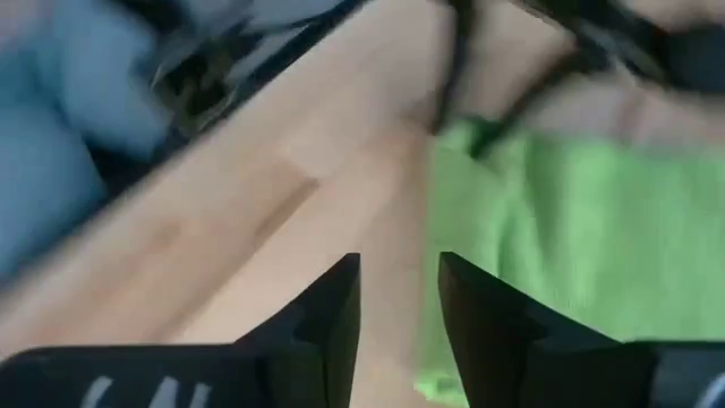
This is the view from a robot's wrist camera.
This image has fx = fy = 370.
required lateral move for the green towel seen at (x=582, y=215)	right
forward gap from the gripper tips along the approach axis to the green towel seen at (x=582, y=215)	78 mm
